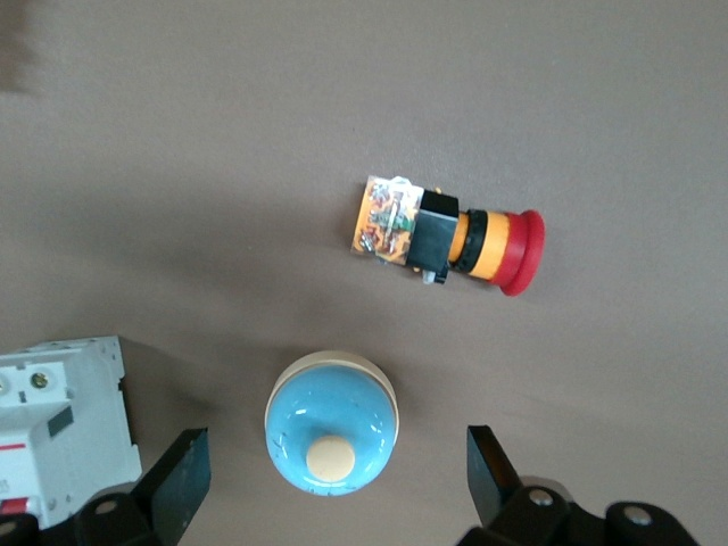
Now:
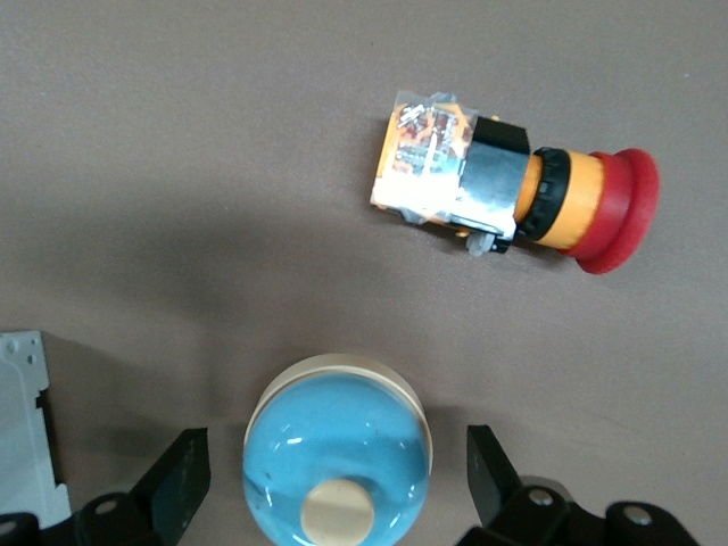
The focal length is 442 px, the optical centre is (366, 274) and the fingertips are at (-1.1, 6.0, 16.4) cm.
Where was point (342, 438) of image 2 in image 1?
[334, 409]
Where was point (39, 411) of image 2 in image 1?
[120, 393]
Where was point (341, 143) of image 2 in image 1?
[332, 202]
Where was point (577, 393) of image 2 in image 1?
[505, 377]
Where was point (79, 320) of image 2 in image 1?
[145, 328]
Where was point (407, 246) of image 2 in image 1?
[380, 273]
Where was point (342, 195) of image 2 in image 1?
[333, 238]
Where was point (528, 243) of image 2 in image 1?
[464, 273]
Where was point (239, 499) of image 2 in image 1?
[263, 452]
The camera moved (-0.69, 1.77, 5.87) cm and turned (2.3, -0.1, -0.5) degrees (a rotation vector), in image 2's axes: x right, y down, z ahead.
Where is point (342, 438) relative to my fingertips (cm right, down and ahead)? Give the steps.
Same point in image 1: (334, 409)
Lens distortion: small, but there's too little parallax to triangulate reliably
Depth ≈ 12.4 cm
Right of the camera = (x - centre x) * depth / focal length = (342 - 366) * 12.4 / 442 = -0.7 cm
Down from the camera = (y - centre y) * depth / focal length = (438 - 274) * 12.4 / 442 = 4.6 cm
Offset = (right, down, depth) - fingertips = (-0.7, 4.6, 12.4) - (-1.1, 6.0, 16.4) = (0.4, -1.4, -4.0) cm
Between the fingers? no
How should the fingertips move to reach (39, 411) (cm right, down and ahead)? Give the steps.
Same point in image 1: (120, 393)
Lens distortion: small
With the camera's turn undone = (120, 393) rotated by (-2.3, 0.1, 0.5) degrees = (117, 410)
Disparity in x = 117 - 39 = 78 px
Pixels from centre = 117 - 366 = -249 px
Depth = (focal length * move right - pixels from centre * move ahead) / disparity = (442 * (-0.69) - (-249) * 5.87) / 78 = (-304.98 - (-1461.63)) / 78 = 1156.65 / 78 = 14.8 cm
Right of the camera ≈ -11.1 cm
Down from the camera ≈ 4.7 cm
Offset = (right, down, depth) - fingertips = (-11.1, 4.7, 14.8) - (-1.1, 6.0, 16.4) = (-10.0, -1.3, -1.6) cm
Between the fingers? no
